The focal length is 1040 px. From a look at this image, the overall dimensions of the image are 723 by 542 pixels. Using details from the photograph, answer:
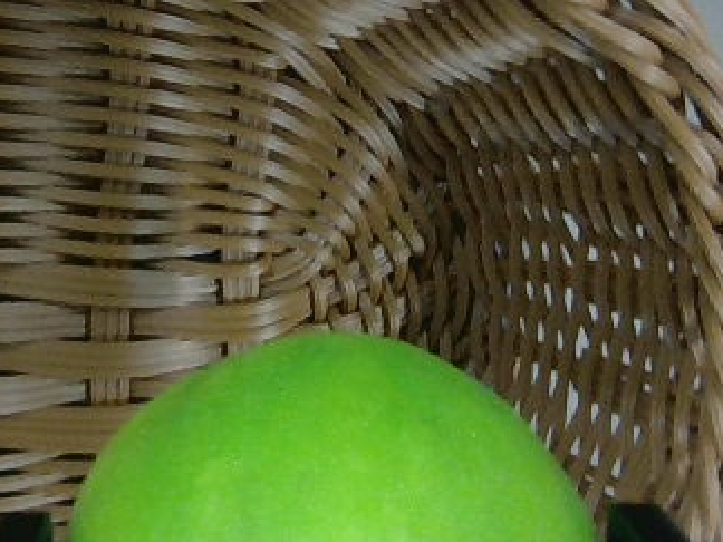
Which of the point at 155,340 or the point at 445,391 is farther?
the point at 155,340

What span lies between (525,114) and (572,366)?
6.1cm

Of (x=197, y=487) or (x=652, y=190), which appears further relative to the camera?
(x=652, y=190)

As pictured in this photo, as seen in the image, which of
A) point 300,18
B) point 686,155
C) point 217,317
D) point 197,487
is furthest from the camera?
point 217,317

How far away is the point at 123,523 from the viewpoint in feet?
0.453

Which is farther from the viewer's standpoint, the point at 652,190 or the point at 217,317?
the point at 217,317

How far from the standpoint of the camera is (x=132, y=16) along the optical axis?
206mm

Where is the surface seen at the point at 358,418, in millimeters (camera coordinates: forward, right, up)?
(142, -1, -20)

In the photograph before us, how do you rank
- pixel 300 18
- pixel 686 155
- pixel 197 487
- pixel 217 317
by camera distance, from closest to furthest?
pixel 197 487 < pixel 686 155 < pixel 300 18 < pixel 217 317

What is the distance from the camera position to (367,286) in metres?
0.246

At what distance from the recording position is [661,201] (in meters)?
0.201

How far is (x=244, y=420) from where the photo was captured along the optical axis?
14.2cm

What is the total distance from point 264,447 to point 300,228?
102mm

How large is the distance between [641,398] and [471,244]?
5.0 centimetres

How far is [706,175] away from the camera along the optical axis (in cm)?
19.0

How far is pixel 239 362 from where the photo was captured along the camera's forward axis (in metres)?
0.156

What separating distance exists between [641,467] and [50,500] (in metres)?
0.130

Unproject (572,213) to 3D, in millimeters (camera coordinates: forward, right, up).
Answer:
(223, 44, 12)

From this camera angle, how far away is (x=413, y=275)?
0.250 meters

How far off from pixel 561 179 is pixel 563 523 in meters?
0.090

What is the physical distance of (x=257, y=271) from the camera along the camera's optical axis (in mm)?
234

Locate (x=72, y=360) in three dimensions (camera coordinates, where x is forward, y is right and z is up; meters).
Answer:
(0.227, -0.064, -0.020)

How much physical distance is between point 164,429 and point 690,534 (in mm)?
120
